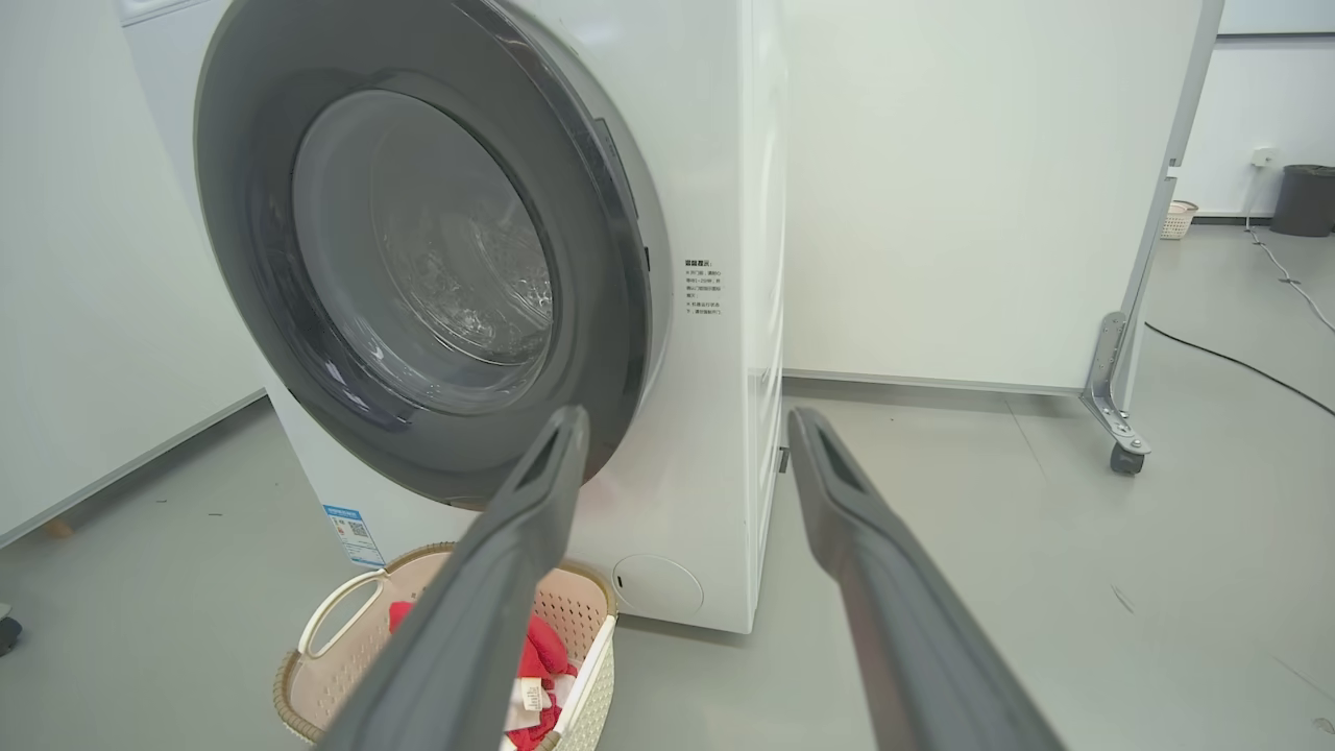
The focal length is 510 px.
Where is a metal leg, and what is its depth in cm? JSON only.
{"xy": [1133, 446], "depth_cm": 77.8}
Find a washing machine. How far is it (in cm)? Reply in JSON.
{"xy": [563, 259], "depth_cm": 38.0}
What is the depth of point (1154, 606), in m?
0.587
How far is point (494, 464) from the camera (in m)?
0.488
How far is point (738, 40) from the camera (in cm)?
31.1
